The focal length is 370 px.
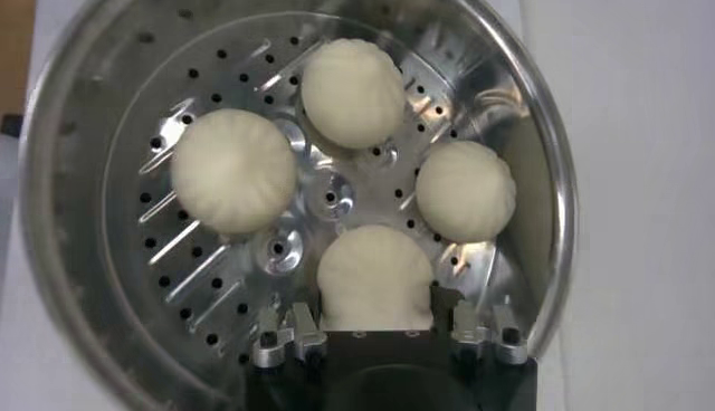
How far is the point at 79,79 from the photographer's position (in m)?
0.173

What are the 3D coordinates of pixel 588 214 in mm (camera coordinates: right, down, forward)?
(284, 3, 456)

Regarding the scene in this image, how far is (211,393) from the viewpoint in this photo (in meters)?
0.216

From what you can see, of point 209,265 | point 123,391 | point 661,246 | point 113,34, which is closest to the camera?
point 123,391

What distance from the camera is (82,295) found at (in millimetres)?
166

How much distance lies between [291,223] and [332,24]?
160mm

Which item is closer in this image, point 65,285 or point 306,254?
point 65,285

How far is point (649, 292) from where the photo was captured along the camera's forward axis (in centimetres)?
40.0

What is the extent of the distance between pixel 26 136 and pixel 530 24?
0.612 meters

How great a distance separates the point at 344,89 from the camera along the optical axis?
0.755 feet

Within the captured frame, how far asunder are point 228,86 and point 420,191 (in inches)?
6.11

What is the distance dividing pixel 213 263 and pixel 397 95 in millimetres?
161

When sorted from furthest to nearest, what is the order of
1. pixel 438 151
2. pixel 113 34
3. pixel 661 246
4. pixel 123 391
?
pixel 661 246 → pixel 438 151 → pixel 113 34 → pixel 123 391

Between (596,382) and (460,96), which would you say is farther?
(596,382)

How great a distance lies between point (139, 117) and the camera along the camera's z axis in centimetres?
23.4

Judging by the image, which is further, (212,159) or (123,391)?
(212,159)

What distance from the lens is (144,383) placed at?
0.165 m

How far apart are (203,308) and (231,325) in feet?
0.066

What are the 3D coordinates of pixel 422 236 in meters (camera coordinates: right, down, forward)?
(0.046, 0.018, 0.274)

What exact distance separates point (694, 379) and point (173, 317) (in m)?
0.508

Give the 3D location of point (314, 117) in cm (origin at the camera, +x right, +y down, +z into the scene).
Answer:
(-3.1, -6.3, 24.7)

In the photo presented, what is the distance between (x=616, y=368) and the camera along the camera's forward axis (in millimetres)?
413

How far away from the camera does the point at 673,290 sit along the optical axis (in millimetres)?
402
